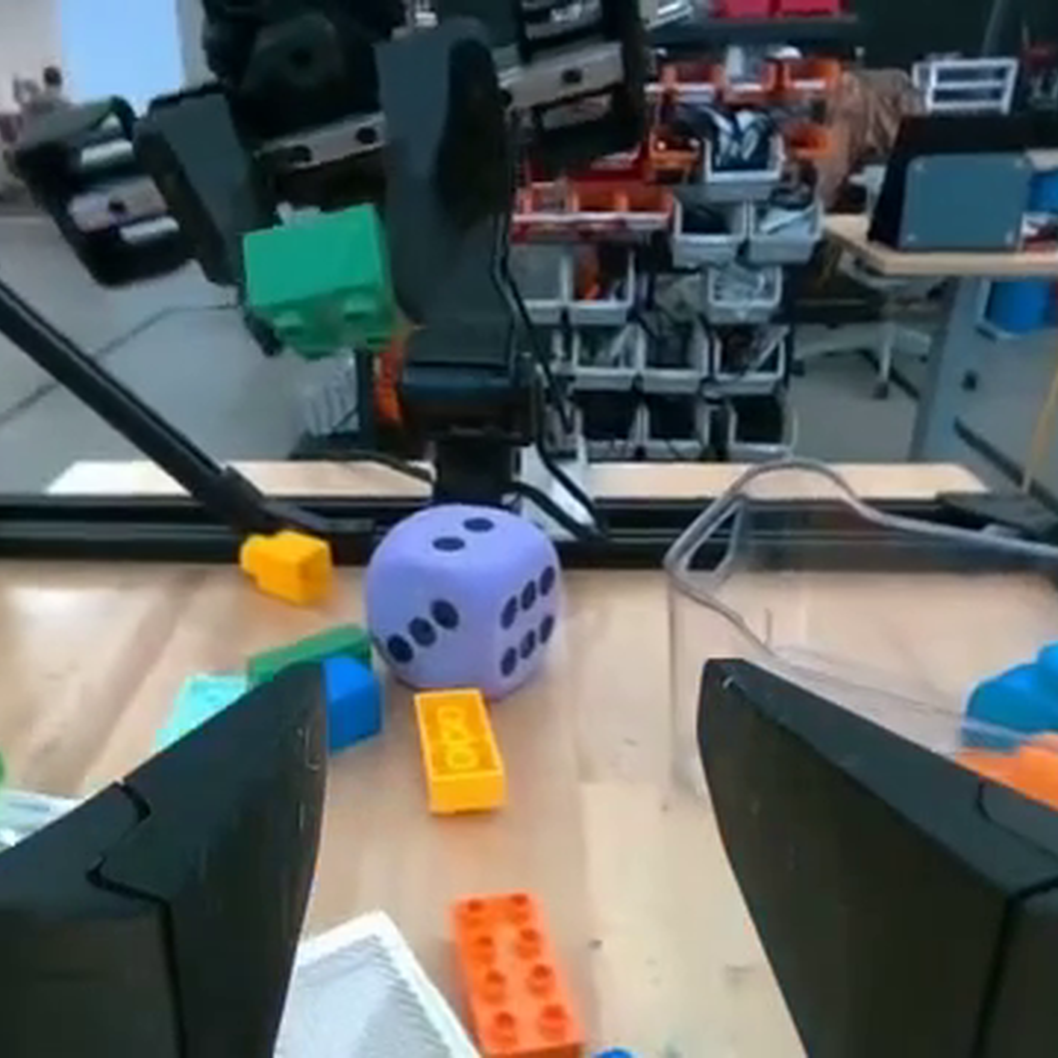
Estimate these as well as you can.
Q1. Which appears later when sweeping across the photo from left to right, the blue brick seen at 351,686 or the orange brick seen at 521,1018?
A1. the orange brick

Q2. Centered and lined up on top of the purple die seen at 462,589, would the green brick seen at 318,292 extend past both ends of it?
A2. no

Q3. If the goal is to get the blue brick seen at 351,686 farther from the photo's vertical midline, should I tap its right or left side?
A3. right

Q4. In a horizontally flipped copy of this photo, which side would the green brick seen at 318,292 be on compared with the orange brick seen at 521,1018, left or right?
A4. right

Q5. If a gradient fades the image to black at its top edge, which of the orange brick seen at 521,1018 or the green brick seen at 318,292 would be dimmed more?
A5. the green brick

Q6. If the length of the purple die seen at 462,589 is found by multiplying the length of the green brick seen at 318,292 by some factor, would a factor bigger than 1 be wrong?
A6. no

